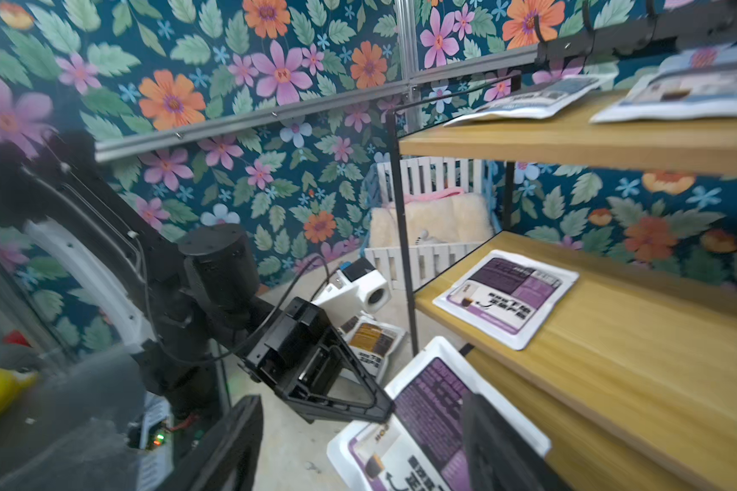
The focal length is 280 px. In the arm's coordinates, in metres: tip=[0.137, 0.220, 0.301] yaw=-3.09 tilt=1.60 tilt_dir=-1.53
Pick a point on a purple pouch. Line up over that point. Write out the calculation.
Purple pouch: pixel (426, 417)
Where the gripper would land: below the image
Error right in the image ≈ 0.026 m
Error up in the image ≈ 0.072 m
Image right, in the arm's axes = (cos(yaw), sin(yaw)) = (cos(-3.09), sin(-3.09)) = (-0.999, -0.052)
Image up, in the arm's axes = (-sin(yaw), cos(yaw)) = (0.052, -0.999)
Move = error right · image right + error up · image up = 0.026 · (-0.999, -0.052) + 0.072 · (0.052, -0.999) = (-0.022, -0.073) m
Target = tip + move = (0.137, 0.220) + (-0.022, -0.073) = (0.115, 0.147) m
Distance to move = √((-0.022)² + (-0.073)²) = 0.076 m
Lined up before moving (within 0.02 m)? 0.076 ≥ 0.02, so no
